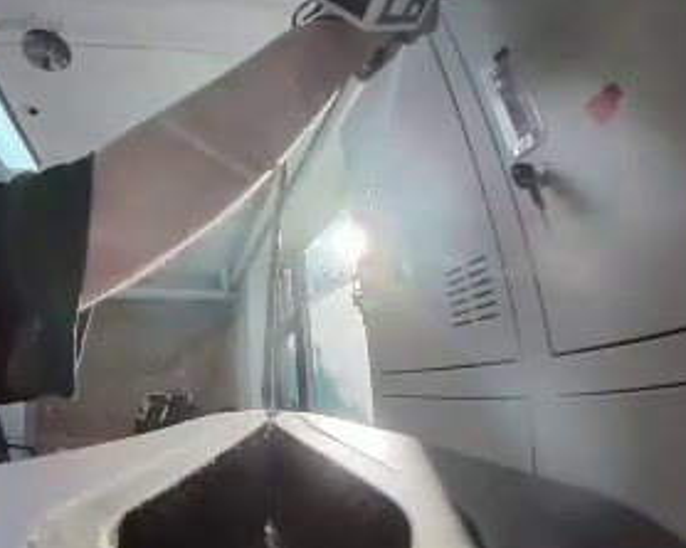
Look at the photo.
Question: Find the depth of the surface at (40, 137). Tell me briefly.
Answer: Its depth is about 70.0 inches.

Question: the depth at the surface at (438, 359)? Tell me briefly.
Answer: About 16.8 inches.

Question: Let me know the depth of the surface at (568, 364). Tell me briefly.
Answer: 10.9 inches.

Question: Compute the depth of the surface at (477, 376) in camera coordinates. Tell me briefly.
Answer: Roughly 14.5 inches from the viewpoint.

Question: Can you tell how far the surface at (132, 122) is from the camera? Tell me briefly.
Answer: 73.4 inches.

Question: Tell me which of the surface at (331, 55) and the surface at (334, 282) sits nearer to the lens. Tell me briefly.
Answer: That would be the surface at (331, 55).

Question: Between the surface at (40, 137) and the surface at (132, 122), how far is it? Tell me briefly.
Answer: That's roughly 26.0 inches.

